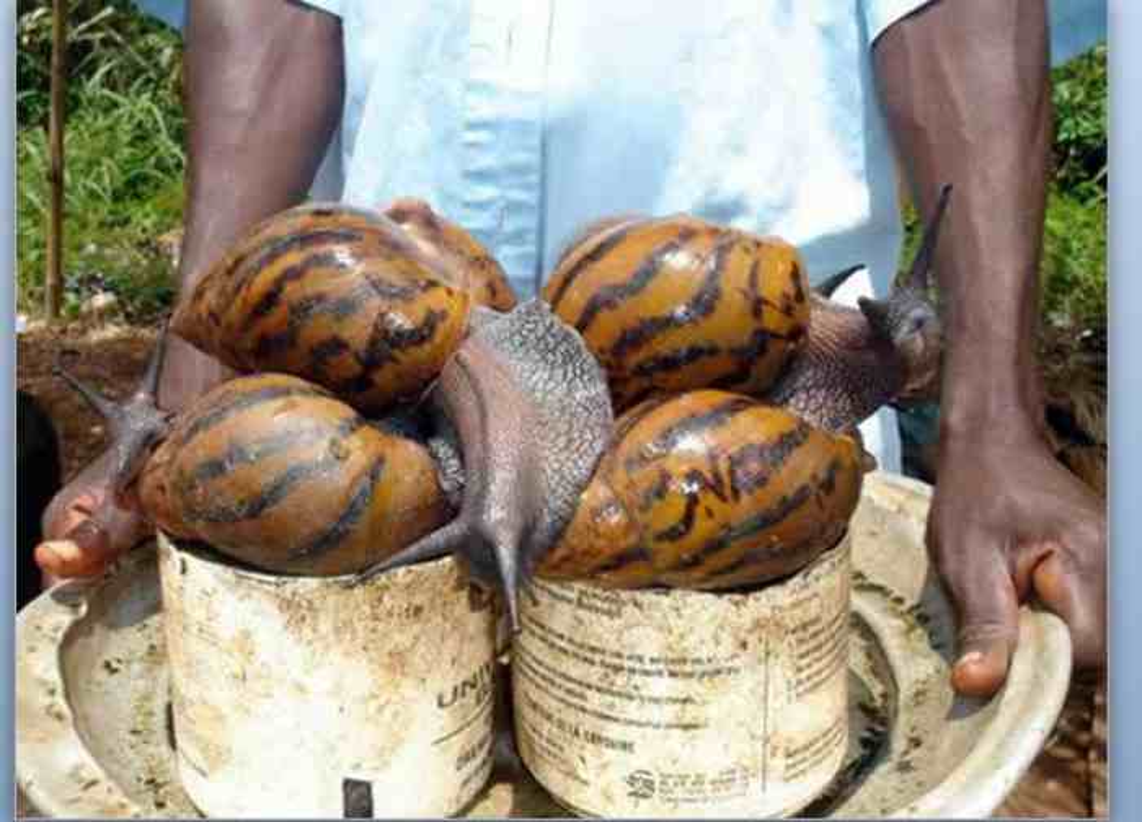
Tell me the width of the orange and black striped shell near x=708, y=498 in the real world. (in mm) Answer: 88 mm
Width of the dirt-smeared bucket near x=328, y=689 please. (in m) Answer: 0.149 m
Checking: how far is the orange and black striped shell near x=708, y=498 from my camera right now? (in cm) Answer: 102.5 cm
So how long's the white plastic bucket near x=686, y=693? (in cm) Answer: 15.3 cm
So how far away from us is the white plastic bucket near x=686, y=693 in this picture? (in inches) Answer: 41.7 in
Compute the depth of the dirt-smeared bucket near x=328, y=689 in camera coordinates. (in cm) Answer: 105.9 cm
